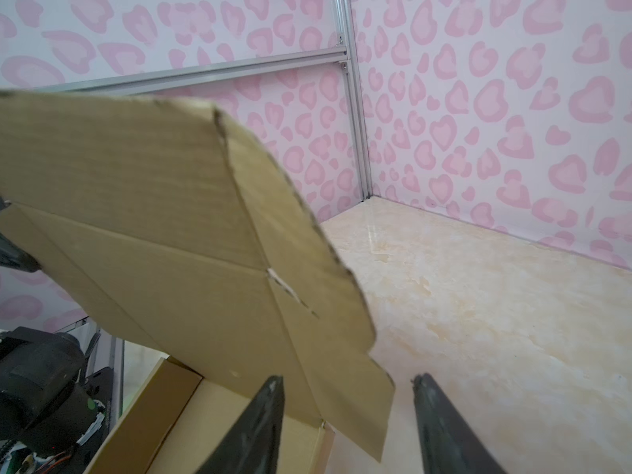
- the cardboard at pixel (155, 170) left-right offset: 2 in left.
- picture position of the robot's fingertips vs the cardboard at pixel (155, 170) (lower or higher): Lower.
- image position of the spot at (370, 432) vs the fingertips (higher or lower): Lower.
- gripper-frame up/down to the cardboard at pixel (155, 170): 3 in up.
